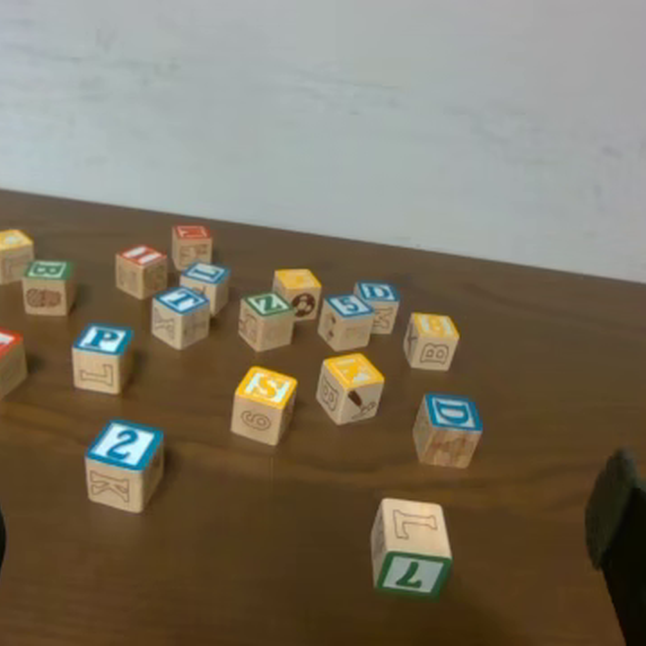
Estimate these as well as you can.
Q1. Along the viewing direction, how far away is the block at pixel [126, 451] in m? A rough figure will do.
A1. 0.28 m

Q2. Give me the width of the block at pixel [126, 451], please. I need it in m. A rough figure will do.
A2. 0.04 m

